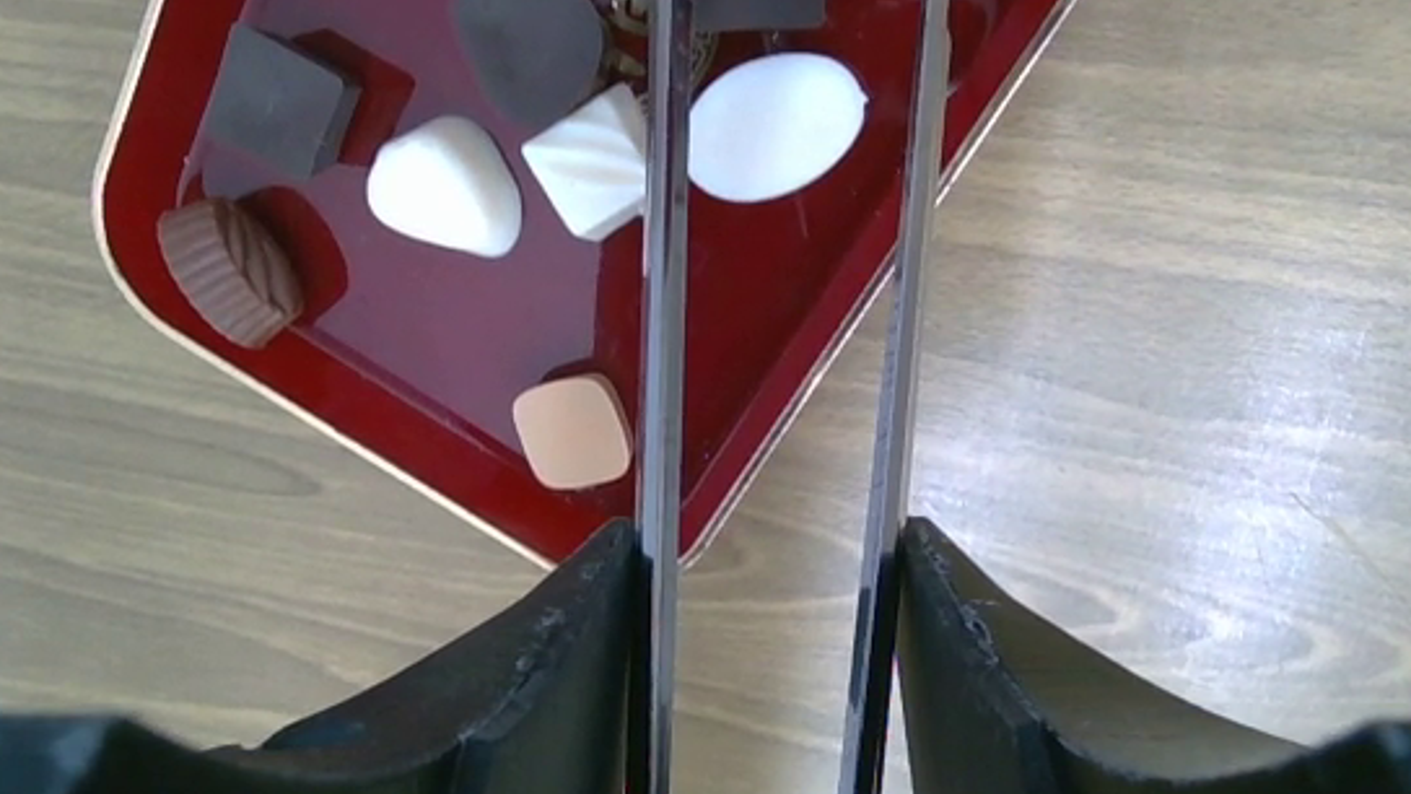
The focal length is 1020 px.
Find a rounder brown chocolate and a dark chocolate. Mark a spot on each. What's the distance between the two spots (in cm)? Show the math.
Rounder brown chocolate: at (237, 276), depth ≈ 23.5 cm
Dark chocolate: at (284, 107), depth ≈ 22.4 cm
Offset in the image plane ≈ 4.0 cm
Depth offset = 23.5 - 22.4 = 1.1 cm
Straight-line distance = sqrt(offset in the image plane^2 + depth offset^2) = sqrt(4.0^2 + 1.1^2) = 4.1 cm
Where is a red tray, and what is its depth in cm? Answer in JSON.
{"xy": [416, 346], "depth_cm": 26.0}
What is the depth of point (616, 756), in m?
0.12
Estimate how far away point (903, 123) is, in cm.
22.3
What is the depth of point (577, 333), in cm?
25.2
